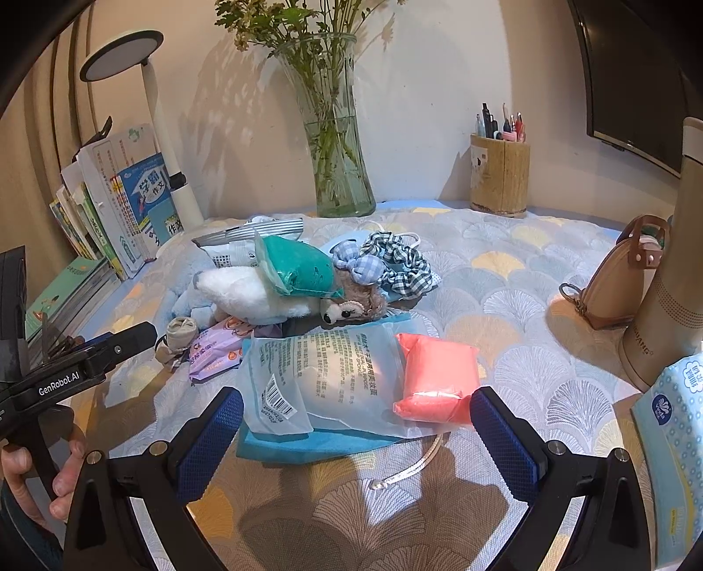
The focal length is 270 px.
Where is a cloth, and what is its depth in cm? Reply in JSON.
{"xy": [413, 282], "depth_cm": 20.3}
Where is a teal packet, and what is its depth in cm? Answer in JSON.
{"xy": [298, 270], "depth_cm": 15.5}
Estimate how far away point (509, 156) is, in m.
0.270
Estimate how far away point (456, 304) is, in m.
0.215
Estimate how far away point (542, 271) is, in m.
0.228
